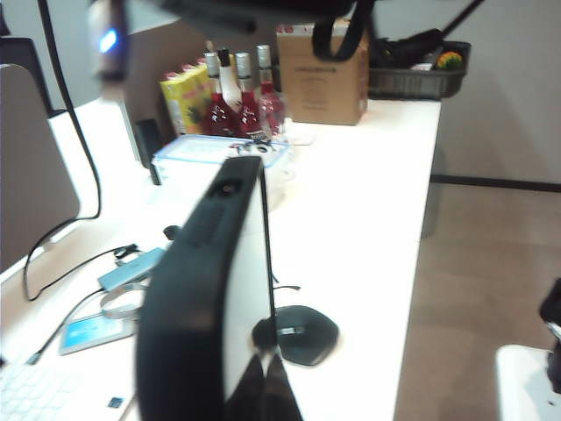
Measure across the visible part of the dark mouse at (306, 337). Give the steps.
Actual size ≈ 7.7 cm
Edge pixels: (306, 307), (306, 365)
Apparent size = 365 - 307 = 58 px
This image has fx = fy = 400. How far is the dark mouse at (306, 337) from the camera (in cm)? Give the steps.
Depth = focal length × actual size / apparent size = 400 × 7.7 / 58 = 53.1 cm
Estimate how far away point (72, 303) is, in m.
0.68
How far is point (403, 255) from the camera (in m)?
0.72
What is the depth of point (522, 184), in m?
2.26
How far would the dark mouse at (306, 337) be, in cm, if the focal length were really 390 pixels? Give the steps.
Depth = focal length × actual size / apparent size = 390 × 7.7 / 58 = 51.8 cm
